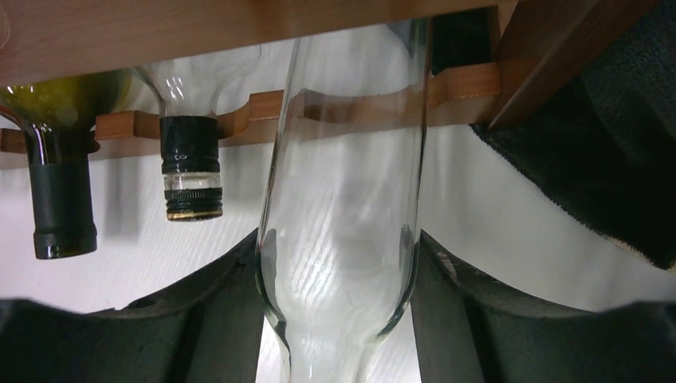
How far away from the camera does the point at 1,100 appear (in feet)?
0.614

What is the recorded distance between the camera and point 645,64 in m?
0.107

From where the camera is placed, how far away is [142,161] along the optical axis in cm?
23.5

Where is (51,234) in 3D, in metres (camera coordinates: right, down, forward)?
(-0.167, 0.024, 0.195)

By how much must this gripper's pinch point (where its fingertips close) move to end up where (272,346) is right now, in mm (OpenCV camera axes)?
(-41, 74, 58)

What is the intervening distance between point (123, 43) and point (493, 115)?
0.151 metres

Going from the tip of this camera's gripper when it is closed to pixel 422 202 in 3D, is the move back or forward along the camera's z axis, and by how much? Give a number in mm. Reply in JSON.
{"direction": "forward", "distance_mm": 44}

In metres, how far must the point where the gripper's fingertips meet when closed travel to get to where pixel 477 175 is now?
0.088

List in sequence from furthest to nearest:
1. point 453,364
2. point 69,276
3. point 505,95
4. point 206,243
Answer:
point 69,276, point 206,243, point 505,95, point 453,364

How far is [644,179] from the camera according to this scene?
158mm

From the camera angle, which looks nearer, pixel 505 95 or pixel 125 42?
pixel 125 42

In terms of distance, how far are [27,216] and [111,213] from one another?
0.076m

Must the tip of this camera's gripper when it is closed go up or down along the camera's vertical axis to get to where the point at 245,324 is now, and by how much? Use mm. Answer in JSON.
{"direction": "down", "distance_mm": 19}

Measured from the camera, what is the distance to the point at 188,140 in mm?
174

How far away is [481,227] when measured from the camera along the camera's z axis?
18.5 centimetres

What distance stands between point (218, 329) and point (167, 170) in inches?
4.82

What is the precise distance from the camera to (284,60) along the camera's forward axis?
213 mm

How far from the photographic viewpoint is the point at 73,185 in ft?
0.661

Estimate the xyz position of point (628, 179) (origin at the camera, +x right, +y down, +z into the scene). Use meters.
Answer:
(0.134, -0.006, 0.160)

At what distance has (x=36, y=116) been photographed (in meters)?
0.190

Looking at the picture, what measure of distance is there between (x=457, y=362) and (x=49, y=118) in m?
0.238

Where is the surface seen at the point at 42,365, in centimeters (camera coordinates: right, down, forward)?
(-3.2, 1.8, 3.6)

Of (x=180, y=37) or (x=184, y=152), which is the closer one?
(x=180, y=37)

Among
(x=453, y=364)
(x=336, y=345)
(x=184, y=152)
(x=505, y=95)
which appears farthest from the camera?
(x=184, y=152)

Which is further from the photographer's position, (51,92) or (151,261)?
(151,261)

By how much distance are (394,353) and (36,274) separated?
261 mm

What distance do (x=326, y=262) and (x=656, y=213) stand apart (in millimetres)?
156
